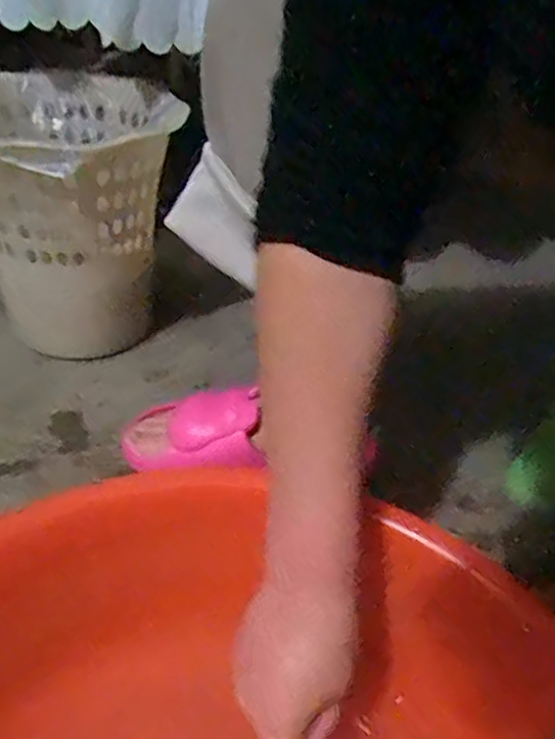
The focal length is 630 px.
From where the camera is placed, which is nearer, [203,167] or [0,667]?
[0,667]

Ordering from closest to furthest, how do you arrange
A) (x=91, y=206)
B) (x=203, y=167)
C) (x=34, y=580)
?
(x=34, y=580), (x=203, y=167), (x=91, y=206)

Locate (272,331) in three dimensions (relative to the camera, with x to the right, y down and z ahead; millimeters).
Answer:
(-4, -24, 412)

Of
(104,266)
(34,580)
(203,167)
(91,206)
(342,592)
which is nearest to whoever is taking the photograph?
(342,592)

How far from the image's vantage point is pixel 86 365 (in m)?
0.76

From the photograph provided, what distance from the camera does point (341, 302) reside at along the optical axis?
0.38 m

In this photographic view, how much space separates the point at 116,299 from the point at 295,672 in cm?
53.8

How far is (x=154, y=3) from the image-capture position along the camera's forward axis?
67.4 centimetres

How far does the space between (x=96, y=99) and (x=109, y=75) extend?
3.4 centimetres

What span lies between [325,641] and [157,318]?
55.6 centimetres

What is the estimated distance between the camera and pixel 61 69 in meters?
0.78

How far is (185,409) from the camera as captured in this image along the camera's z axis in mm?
664

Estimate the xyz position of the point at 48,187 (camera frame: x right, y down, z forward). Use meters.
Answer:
(-0.221, -0.174, 0.626)

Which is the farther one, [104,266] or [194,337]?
[194,337]

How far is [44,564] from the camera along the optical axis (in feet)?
1.39

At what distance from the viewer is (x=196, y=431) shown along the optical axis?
63.0 cm

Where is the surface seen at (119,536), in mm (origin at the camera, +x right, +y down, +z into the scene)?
(-116, 122, 452)

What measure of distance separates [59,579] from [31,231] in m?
0.39

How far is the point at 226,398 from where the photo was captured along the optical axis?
25.75 inches

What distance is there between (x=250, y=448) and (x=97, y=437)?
0.614 ft

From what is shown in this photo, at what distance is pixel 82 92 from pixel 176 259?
0.23 m

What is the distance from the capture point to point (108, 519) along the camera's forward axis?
44.8 cm
